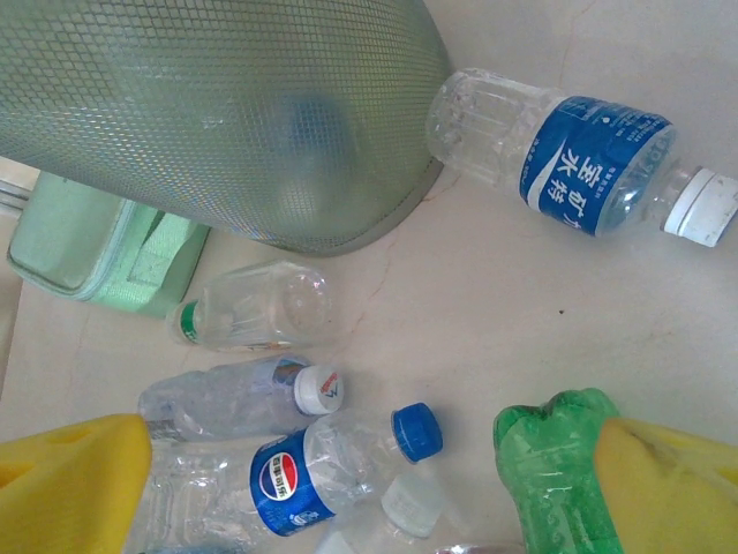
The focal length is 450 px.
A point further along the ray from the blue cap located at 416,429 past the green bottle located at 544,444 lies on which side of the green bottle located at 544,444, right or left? Right
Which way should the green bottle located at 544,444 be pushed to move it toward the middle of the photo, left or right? Left
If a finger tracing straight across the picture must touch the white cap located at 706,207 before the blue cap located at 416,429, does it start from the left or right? Right
